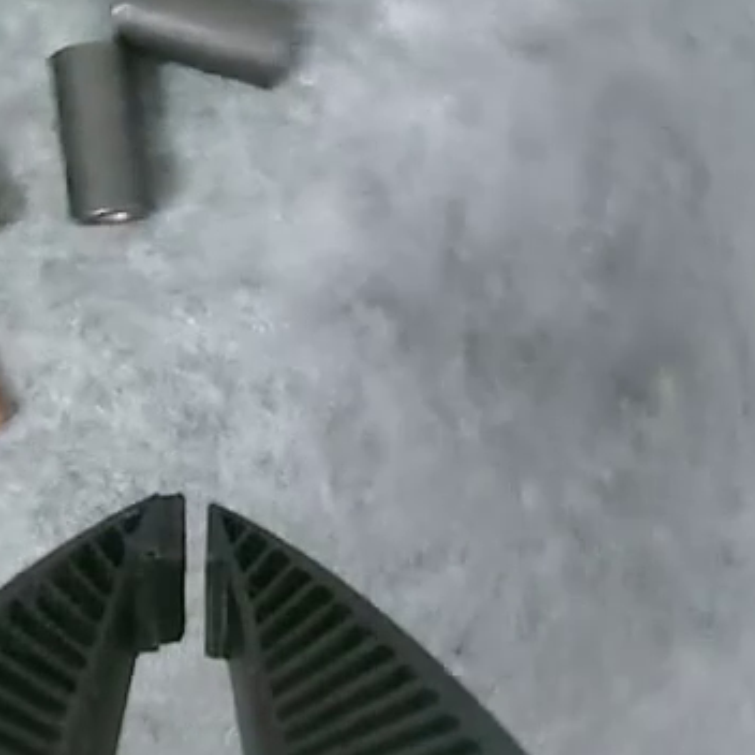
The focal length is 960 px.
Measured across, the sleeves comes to 1.5 centimetres.
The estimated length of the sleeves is 3.6 centimetres.
